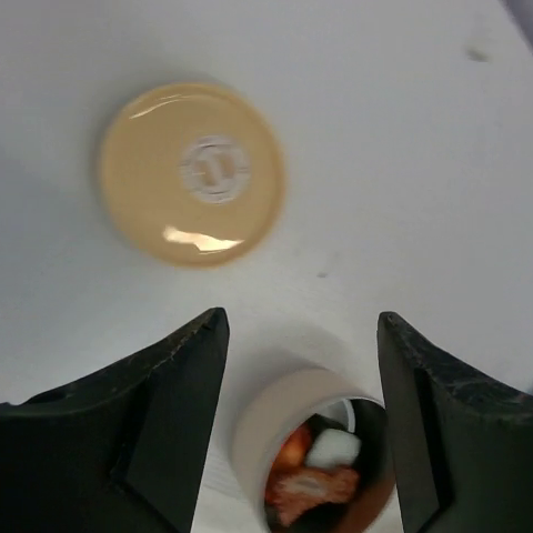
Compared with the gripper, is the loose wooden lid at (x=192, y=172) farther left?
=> Yes.
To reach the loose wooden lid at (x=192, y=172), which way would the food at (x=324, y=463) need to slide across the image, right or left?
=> Left.
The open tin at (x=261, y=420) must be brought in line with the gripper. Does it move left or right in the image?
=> Right.
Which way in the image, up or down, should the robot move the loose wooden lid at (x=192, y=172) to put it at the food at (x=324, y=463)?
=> Down.
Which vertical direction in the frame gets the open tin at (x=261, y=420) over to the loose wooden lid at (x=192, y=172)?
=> Up.
